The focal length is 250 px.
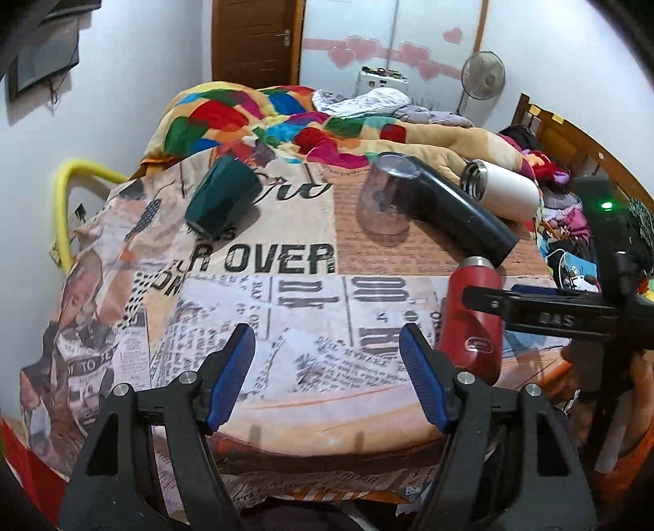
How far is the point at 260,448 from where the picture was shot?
151mm

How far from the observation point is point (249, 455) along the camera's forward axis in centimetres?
14.9

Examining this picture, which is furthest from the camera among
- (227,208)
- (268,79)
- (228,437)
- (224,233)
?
(268,79)

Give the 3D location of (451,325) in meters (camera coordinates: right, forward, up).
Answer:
(0.102, 0.187, -0.052)

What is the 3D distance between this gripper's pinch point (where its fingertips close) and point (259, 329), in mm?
108

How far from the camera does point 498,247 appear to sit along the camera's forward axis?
0.786 feet

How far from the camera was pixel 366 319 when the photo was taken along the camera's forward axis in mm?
230

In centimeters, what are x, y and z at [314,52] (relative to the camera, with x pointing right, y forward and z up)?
(-10.5, 146.6, 166.2)

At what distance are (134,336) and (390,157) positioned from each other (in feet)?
1.240

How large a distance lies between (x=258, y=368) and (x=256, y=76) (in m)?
2.811

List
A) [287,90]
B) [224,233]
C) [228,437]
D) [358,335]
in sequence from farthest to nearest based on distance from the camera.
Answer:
[287,90] > [224,233] > [358,335] > [228,437]

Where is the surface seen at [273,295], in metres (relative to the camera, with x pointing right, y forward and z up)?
(-0.053, 0.240, -0.031)

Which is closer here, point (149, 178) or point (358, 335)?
point (358, 335)

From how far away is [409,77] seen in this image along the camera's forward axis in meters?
1.606

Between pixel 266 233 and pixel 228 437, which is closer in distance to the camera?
pixel 228 437

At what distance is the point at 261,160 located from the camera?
0.465m

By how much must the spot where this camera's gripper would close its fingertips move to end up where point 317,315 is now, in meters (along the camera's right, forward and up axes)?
(-0.009, 0.099, -0.013)

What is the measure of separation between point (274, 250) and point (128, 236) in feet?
0.999

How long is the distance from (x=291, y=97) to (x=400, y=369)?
101.0 cm

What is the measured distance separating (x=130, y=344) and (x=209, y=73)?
2879 millimetres

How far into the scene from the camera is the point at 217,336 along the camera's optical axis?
0.207 metres

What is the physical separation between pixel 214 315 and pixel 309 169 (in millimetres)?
402

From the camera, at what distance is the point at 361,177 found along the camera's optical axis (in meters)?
0.517

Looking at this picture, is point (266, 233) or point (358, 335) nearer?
point (358, 335)

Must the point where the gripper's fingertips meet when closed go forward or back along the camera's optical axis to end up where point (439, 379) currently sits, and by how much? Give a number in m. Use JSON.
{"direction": "back", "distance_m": 0.060}

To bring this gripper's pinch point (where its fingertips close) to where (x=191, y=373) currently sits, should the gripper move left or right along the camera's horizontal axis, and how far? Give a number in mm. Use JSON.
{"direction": "left", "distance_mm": 48}

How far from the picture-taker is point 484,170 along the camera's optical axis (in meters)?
0.300
